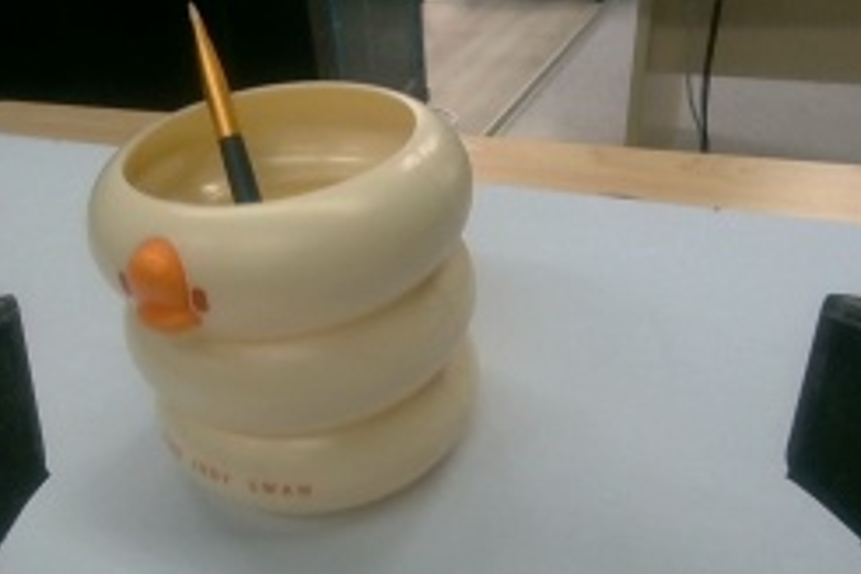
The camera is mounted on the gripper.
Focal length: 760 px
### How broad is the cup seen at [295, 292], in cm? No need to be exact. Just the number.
9

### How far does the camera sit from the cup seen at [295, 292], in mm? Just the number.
173

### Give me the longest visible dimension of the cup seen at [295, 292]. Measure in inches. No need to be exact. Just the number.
5

